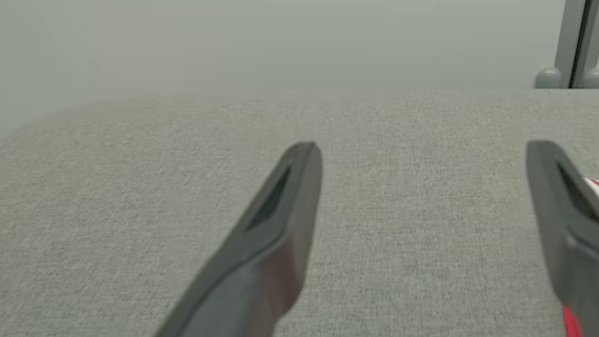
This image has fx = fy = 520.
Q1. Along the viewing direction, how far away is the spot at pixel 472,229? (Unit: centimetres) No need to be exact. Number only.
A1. 28

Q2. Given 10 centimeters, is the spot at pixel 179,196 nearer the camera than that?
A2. no

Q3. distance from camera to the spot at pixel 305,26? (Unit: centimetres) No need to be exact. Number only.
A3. 75

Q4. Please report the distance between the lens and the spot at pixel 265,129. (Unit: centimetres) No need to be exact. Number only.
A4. 41

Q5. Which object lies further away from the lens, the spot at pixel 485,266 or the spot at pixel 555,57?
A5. spot at pixel 555,57

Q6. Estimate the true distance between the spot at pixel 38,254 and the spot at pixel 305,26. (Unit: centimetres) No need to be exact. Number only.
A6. 52

